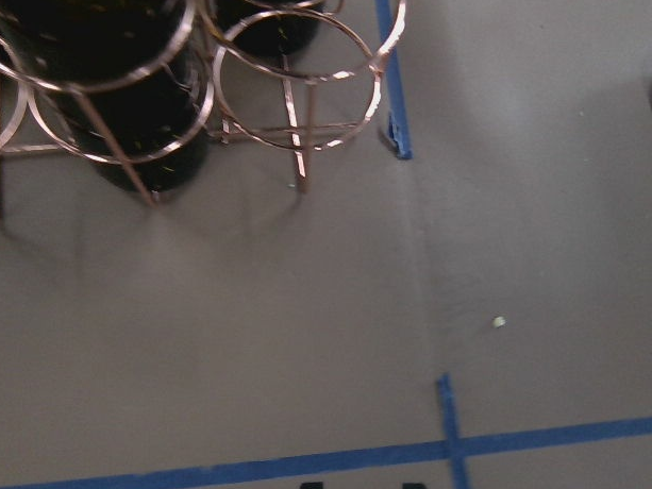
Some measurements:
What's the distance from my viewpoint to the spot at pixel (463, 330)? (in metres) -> approximately 0.296 m
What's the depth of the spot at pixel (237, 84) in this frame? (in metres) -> approximately 0.326 m
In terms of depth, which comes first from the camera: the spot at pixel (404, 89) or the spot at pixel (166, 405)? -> the spot at pixel (166, 405)
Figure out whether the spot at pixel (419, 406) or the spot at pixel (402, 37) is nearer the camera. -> the spot at pixel (419, 406)
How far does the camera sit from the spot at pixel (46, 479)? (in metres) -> approximately 0.248 m
